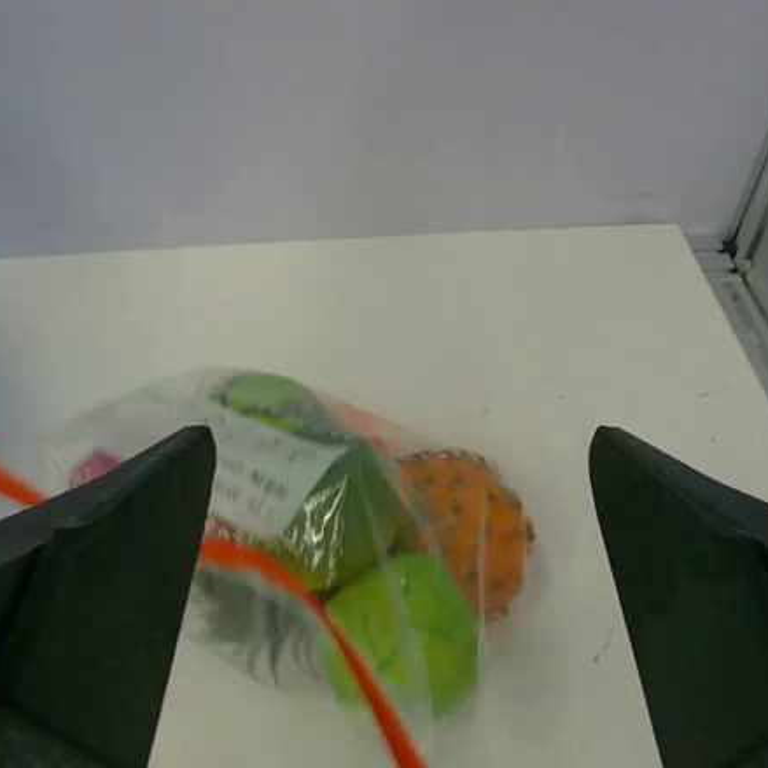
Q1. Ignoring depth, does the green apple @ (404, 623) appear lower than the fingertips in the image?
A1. Yes.

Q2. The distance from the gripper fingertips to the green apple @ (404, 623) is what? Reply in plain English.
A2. The green apple @ (404, 623) is 17.5 cm away.

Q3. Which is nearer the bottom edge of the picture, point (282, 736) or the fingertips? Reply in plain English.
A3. Point (282, 736) is nearer the bottom of the picture than the fingertips.

